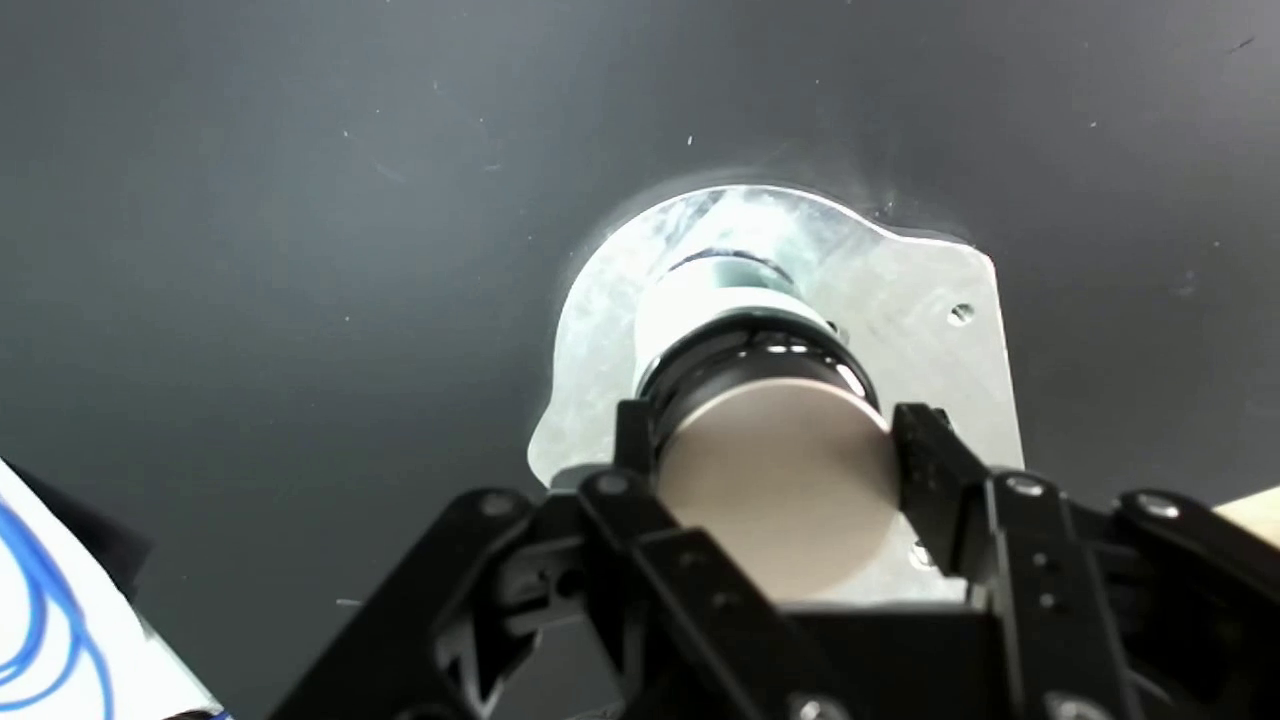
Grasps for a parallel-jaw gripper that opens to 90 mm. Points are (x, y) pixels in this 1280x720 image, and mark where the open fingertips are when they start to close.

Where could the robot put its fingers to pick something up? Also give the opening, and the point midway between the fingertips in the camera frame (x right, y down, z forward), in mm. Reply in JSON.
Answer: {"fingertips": [[72, 562], [130, 548]], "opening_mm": 36, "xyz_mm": [-268, 95, 363]}

